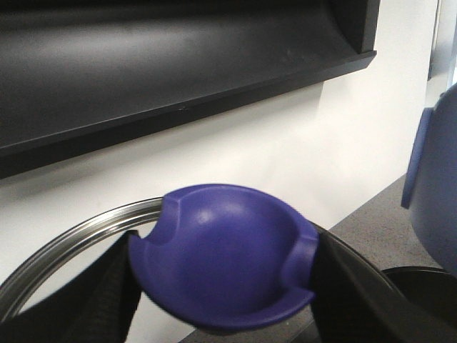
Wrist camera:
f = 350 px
Along the camera's viewing axis, the dark-blue cupped knob @ <224, 260> is 11 cm out.
